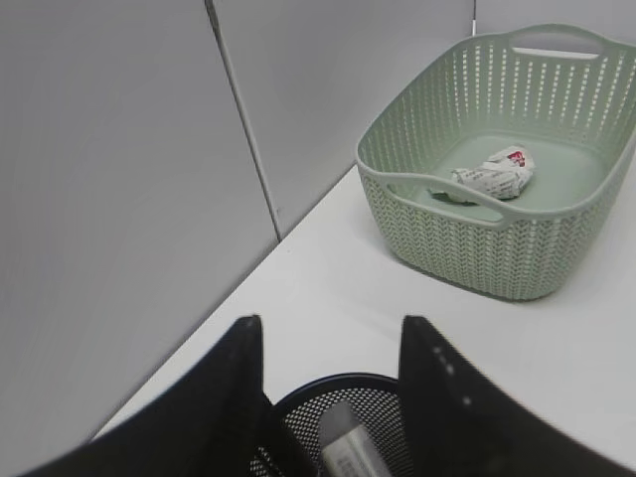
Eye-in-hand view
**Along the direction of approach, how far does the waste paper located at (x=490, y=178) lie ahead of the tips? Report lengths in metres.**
It's 0.282 metres.

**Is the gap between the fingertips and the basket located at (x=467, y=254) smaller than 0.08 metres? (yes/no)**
no

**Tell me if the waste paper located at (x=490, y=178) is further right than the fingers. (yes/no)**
yes

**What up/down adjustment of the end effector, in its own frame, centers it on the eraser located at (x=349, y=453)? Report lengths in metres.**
The gripper's vertical error to the eraser located at (x=349, y=453), expressed in its own frame, is 0.073 metres down.

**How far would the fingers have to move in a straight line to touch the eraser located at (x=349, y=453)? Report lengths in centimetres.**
8.5 centimetres, roughly.

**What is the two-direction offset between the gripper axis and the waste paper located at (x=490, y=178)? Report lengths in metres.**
Move the gripper 0.134 metres right and 0.034 metres down.

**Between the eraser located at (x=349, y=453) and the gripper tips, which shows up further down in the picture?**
The eraser located at (x=349, y=453) is further down in the picture.

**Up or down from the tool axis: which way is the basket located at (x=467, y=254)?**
In gripper coordinates, pointing straight at the basket located at (x=467, y=254) requires the gripper to move down.

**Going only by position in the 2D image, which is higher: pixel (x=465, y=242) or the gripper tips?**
In the 2D image, pixel (x=465, y=242) appears higher than the gripper tips.

